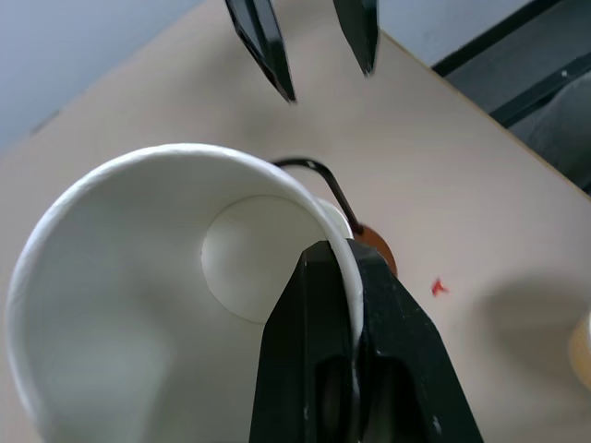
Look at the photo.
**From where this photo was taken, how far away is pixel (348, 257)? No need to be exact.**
Approximately 3 in.

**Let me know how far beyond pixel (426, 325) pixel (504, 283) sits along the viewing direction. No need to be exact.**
About 8 in.

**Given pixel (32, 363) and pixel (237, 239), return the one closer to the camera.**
It looks like pixel (32, 363) is nearer.

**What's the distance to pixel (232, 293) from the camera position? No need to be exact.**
Looks like 5 in.

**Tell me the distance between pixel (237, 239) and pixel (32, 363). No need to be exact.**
The distance is about 3 in.

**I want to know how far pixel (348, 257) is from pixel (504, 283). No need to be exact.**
That's roughly 10 in.

